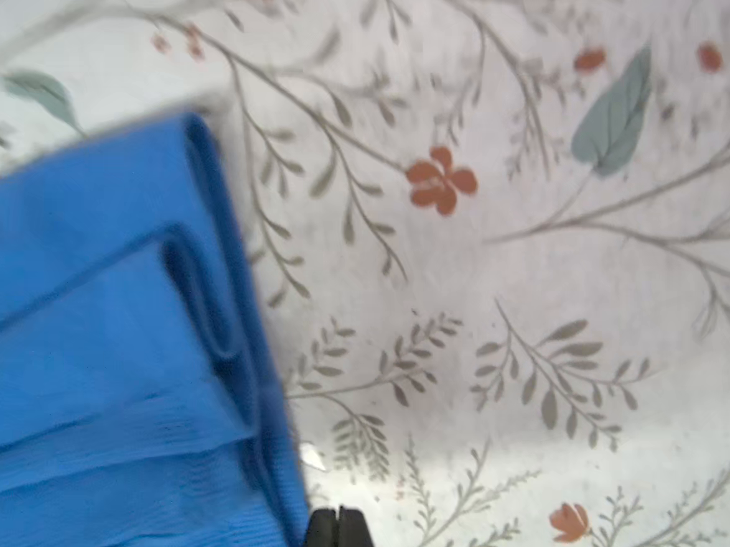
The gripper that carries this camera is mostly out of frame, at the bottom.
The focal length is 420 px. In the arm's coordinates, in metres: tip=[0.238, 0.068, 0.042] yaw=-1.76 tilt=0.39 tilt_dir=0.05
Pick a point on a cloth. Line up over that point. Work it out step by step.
Cloth: at (25, 493)
Spot straight below the gripper: (346, 456)
Error right in the picture ≈ -0.095 m
Error up in the picture ≈ -0.007 m
Picture right, in the arm's axes = (cos(yaw), sin(yaw)) = (cos(-1.76), sin(-1.76)) = (-0.188, -0.982)
Picture up, in the arm's axes = (-sin(yaw), cos(yaw)) = (0.982, -0.188)
Move = error right * picture right + error up * picture up = -0.095 * (-0.188, -0.982) + (-0.007) * (0.982, -0.188) = (0.011, 0.095) m
Target = tip + move = (0.238, 0.068) + (0.011, 0.095) = (0.249, 0.163) m
Distance to move = sqrt(0.011^2 + 0.095^2) = 0.096 m
Lined up to begin with (within 0.02 m)? 0.096 >= 0.02, so no
